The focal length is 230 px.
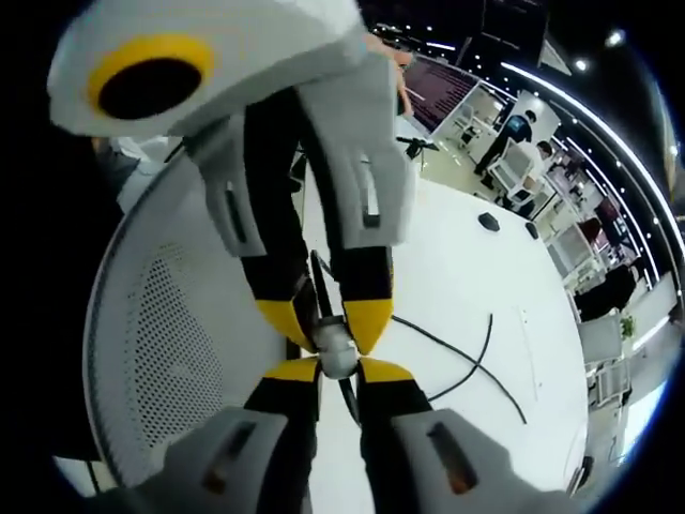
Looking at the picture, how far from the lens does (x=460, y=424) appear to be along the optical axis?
48mm

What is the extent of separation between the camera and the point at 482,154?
311.9cm

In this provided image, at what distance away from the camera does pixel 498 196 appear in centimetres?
248.6

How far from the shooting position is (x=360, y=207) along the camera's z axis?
6.9 cm

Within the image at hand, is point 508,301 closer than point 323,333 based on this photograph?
No

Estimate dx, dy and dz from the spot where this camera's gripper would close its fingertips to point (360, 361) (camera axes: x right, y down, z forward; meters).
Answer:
(0.005, -0.011, -0.020)

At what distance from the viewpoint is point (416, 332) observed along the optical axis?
14.14 inches

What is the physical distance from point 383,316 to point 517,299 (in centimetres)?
63.9

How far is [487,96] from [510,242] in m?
5.44

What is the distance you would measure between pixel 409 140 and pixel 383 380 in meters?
0.56

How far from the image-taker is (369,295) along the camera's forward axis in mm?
85

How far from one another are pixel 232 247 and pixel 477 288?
533 millimetres

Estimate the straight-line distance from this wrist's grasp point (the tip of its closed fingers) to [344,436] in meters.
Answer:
0.21

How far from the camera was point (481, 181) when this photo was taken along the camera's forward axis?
288.4 cm

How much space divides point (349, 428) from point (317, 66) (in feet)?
1.13

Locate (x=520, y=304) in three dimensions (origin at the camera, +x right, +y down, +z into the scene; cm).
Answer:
(51.1, 12.9, 48.9)

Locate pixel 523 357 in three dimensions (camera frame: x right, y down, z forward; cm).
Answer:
(45.7, 24.5, 39.0)

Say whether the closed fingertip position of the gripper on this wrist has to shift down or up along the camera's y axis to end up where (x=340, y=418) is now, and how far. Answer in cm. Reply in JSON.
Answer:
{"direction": "down", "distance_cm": 15.2}

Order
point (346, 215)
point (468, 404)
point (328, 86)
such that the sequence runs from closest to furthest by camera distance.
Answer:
point (328, 86)
point (346, 215)
point (468, 404)

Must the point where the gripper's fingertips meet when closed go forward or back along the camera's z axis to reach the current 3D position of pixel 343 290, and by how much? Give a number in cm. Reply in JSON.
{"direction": "back", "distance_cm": 3.9}

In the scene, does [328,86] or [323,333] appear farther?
[323,333]

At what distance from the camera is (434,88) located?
0.48m

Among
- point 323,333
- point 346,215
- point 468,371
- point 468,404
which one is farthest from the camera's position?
point 468,371

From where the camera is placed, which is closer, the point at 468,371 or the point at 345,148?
the point at 345,148

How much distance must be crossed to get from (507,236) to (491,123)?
5.08m

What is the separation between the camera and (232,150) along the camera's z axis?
2.62 inches

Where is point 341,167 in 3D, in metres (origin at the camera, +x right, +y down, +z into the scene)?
(0.000, -0.028, 0.064)
